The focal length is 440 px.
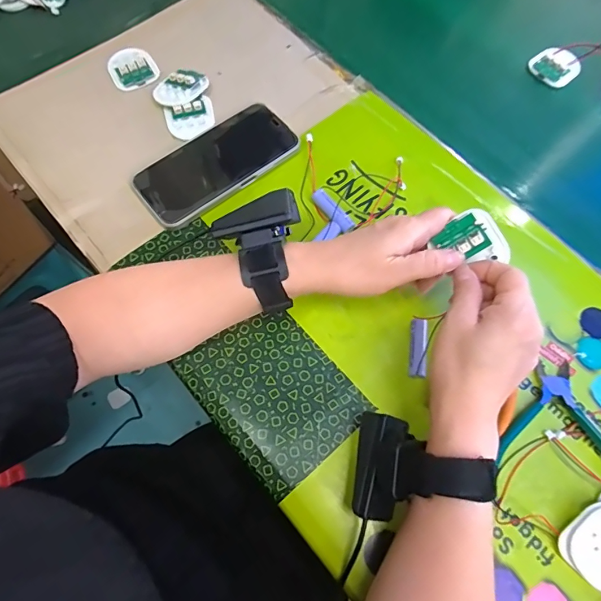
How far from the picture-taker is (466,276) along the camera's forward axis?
321 mm

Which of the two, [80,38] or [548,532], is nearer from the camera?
[548,532]

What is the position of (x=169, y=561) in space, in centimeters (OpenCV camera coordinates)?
(-10.3, 20.4, 34.0)

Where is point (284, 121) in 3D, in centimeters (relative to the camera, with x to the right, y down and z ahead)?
(-1.7, -19.1, 46.4)

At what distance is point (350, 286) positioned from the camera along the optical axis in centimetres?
32.3

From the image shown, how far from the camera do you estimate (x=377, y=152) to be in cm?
44.8

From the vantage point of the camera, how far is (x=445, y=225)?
330mm

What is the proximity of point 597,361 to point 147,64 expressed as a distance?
541 millimetres

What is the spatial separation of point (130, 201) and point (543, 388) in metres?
0.405

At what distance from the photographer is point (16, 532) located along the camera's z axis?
7.99 inches

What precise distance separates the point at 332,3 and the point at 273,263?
1005 millimetres

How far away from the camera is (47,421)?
32.3 cm

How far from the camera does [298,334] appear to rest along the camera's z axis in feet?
1.235

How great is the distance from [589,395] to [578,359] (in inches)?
1.22

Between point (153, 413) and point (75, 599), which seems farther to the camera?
point (153, 413)

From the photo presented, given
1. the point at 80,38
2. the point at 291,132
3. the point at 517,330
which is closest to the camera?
the point at 517,330

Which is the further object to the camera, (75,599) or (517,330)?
(517,330)

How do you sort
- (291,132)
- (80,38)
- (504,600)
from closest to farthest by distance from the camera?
1. (504,600)
2. (291,132)
3. (80,38)

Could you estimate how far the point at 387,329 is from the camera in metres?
0.376

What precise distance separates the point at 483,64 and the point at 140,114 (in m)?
0.726

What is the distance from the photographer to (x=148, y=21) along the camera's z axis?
0.524 meters

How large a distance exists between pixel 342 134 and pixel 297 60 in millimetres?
121

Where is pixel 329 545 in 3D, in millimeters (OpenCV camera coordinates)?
(21, 178, 316)
